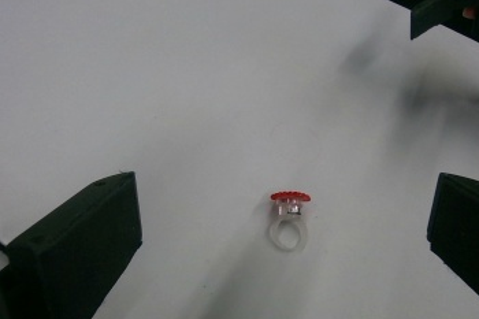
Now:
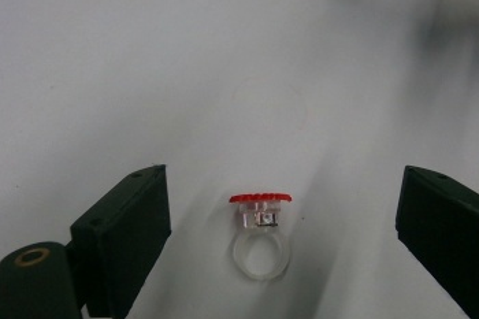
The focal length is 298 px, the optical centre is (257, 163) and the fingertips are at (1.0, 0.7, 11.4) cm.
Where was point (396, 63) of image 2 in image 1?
[387, 119]
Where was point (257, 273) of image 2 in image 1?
[287, 246]
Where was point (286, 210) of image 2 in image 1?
[307, 207]
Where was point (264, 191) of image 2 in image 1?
[294, 190]
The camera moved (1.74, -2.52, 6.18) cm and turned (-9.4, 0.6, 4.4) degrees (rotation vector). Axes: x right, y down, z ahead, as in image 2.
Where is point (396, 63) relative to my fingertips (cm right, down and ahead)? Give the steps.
Match in image 1: (387, 119)
Lens distortion: small
Corrected for the turn = (387, 119) rotated by (9.4, -0.6, -4.4) degrees = (383, 57)
Disparity in x = 383 − 396 = -13 px
Pixels from centre = 383 − 257 = 126 px
Depth = (focal length × move right − pixels from centre × move ahead) ÷ disparity = (298 × 1.74 − 126 × 6.18) ÷ (-13) = (518.52 − 778.68) ÷ (-13) = -260.16 ÷ (-13) = 20.0 cm
Right of the camera = (x − centre x) × depth ÷ focal length = (396 − 257) × 20.0 ÷ 298 = 9.3 cm
Down from the camera = (y − centre y) × depth ÷ focal length = (63 − 163) × 20.0 ÷ 298 = -6.7 cm
Offset = (right, down, depth) − fingertips = (9.3, -6.7, 20.0) − (1.0, 0.7, 11.4) = (8.3, -7.4, 8.6) cm
Between the fingers? no
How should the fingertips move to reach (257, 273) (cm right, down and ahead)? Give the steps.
Match in image 1: (287, 246)
Lens distortion: small
Corrected for the turn = (287, 246) rotated by (9.4, -0.6, -4.4) degrees = (287, 193)
Disparity in y = 193 − 273 = -80 px
Pixels from centre = 193 − 163 = 30 px
Depth = (focal length × move down − pixels from centre × move ahead) ÷ disparity = (298 × (-2.52) − 30 × 6.18) ÷ (-80) = (-750.96 − 185.4) ÷ (-80) = -936.36 ÷ (-80) = 11.7 cm
Right of the camera = (x − centre x) × depth ÷ focal length = (257 − 257) × 11.7 ÷ 298 = 0.0 cm
Down from the camera = (y − centre y) × depth ÷ focal length = (273 − 163) × 11.7 ÷ 298 = 4.3 cm
Offset = (right, down, depth) − fingertips = (0.0, 4.3, 11.7) − (1.0, 0.7, 11.4) = (-1.0, 3.6, 0.3) cm
Between the fingers? no
